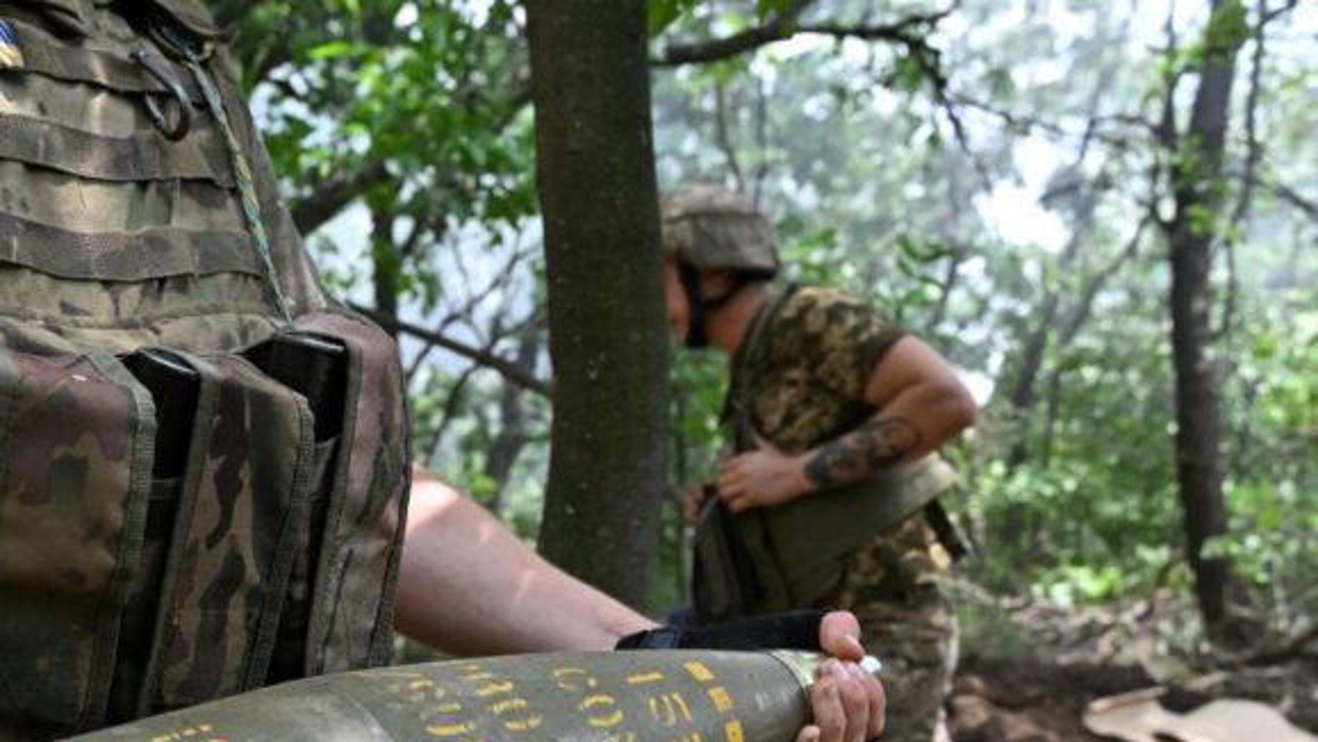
The camouflage sleeve at x=834, y=340 and the military helmet at x=718, y=231 are 0.26 m apart.
From where the picture was taken, the camouflage sleeve at x=834, y=340 is about 3.18 m away.
Along the camera's viewing axis, the military helmet at x=718, y=231 is 3.32 m out.
